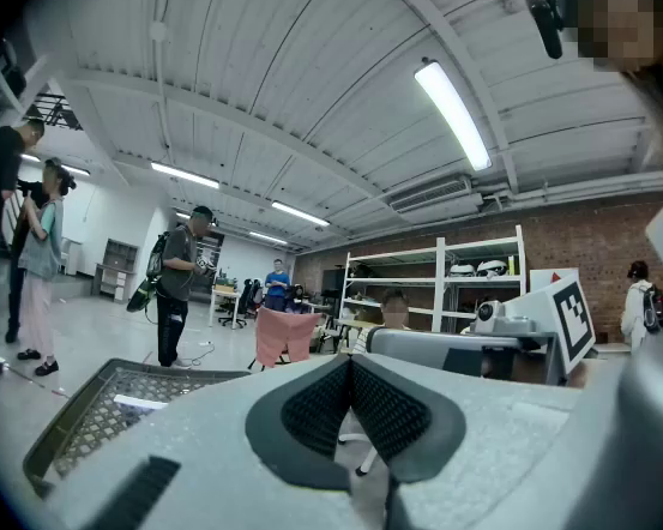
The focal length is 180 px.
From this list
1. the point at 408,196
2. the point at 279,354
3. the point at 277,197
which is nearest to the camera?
the point at 279,354

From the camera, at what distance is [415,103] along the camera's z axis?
129.7 cm

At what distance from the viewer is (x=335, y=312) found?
4.45m

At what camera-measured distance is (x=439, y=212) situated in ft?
8.67

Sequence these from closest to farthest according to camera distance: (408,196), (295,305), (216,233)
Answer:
(408,196)
(295,305)
(216,233)

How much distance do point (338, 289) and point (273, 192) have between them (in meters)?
2.66

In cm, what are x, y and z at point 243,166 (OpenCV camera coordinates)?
(-151.8, -168.1, 274.8)

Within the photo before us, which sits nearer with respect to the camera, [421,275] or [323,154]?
[323,154]

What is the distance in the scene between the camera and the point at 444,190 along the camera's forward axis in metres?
2.23

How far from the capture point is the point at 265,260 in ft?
19.51

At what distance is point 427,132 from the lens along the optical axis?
5.223ft

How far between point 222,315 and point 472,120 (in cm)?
591.3

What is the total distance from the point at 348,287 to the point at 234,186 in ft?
10.79

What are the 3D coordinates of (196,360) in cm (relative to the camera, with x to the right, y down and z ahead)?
(-169.3, 116.4, 182.8)

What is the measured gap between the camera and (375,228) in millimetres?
4368

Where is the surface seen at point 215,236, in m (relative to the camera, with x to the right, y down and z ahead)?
(-3.952, -0.947, 5.622)

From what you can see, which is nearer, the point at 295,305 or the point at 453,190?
the point at 453,190

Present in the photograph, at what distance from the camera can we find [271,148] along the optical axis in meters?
2.29

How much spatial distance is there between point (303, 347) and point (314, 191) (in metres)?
2.71

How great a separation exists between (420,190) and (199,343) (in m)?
4.16

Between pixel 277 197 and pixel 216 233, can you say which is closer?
pixel 277 197

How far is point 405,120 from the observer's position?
1.52 metres

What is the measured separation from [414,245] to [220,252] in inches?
226.53
